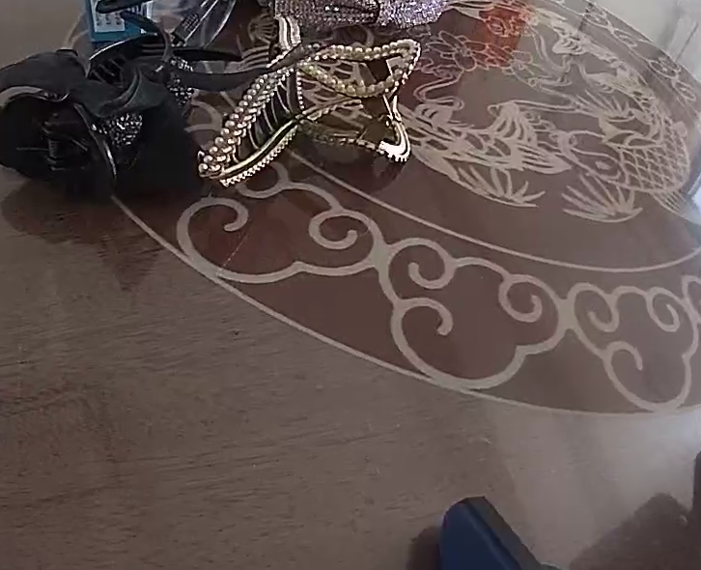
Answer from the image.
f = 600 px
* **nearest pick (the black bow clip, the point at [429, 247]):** The black bow clip
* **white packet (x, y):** No white packet in this image
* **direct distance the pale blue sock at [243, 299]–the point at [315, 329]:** Pale blue sock not found
